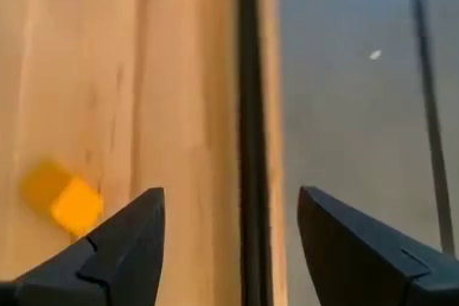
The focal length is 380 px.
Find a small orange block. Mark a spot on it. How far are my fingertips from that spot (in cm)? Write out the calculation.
Where the fingertips would meet: at (236, 203), depth ≈ 10.9 cm
Small orange block: at (58, 193), depth ≈ 27.0 cm
Ahead = object depth − fingertip depth = 27.0 − 10.9 = 16.1 cm
Right of the fingertips ≈ -11.0 cm
Down from the fingertips ≈ 2.1 cm
Total distance = √(ahead² + right² + down²) = √(16.1² + (-11.0)² + 2.1²) = 19.6 cm
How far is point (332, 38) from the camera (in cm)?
157.5
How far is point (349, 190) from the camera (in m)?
1.463
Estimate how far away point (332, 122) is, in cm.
149.7
